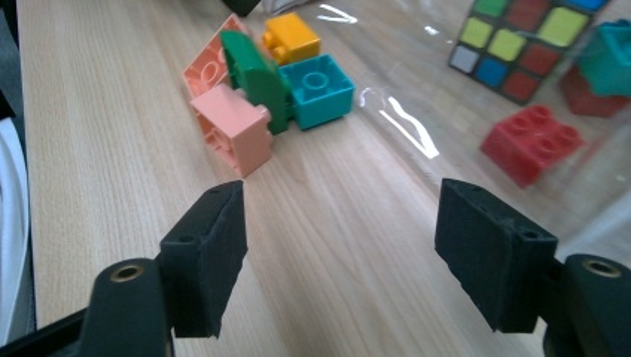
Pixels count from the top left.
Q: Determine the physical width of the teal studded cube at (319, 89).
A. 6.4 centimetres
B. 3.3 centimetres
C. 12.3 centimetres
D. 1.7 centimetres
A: B.
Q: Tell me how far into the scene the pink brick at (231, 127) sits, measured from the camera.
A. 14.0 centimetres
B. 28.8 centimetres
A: A.
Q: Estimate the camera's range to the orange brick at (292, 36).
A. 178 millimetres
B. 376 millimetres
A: A.
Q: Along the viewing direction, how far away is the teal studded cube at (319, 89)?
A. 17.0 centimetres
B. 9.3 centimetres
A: A.
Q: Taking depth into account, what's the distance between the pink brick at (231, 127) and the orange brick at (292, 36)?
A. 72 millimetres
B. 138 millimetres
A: A.
